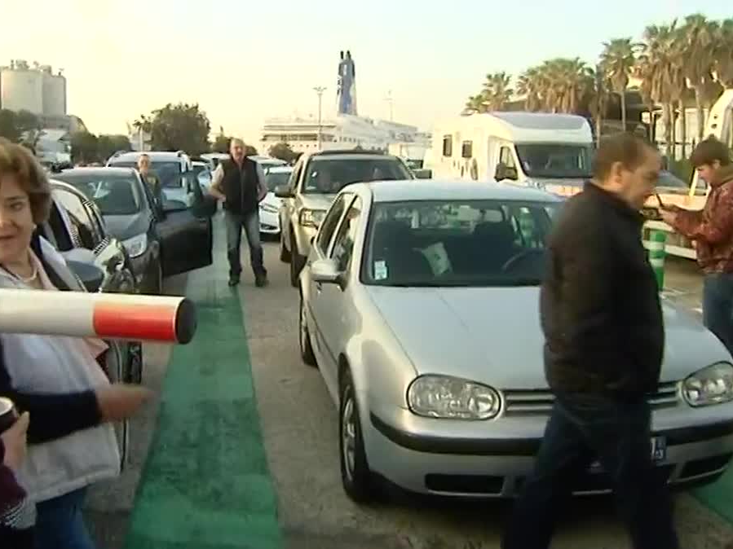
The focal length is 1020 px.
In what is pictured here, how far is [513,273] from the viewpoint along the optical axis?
5.45m

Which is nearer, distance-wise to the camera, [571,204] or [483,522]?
[571,204]

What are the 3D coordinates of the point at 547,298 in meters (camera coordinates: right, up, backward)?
(0.63, -0.08, -3.57)

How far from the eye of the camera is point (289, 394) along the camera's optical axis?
276 inches

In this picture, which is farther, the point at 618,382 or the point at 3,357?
the point at 618,382

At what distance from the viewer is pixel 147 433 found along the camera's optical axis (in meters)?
6.09

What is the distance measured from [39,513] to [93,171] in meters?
9.41

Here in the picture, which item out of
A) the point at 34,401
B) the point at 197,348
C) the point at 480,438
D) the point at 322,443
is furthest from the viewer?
the point at 197,348

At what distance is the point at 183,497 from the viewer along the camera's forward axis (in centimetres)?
501

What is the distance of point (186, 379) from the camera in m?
7.48

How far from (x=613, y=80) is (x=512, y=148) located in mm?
46312

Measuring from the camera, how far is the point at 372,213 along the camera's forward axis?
19.5ft

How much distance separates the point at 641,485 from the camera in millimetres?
3400

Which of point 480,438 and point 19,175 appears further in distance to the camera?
point 480,438

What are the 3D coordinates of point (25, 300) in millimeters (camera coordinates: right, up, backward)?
(-790, -61, -2377)

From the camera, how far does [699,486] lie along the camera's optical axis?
4456mm

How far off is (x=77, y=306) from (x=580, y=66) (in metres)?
66.2

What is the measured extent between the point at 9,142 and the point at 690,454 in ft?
9.74

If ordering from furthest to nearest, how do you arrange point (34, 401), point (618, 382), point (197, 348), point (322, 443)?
point (197, 348) → point (322, 443) → point (618, 382) → point (34, 401)

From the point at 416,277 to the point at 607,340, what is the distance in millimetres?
2148

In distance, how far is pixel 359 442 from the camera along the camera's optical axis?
4633 millimetres

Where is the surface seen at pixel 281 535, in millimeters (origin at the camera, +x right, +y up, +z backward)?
(-374, -1152, -4508)

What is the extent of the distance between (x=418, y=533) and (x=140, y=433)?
2247 mm
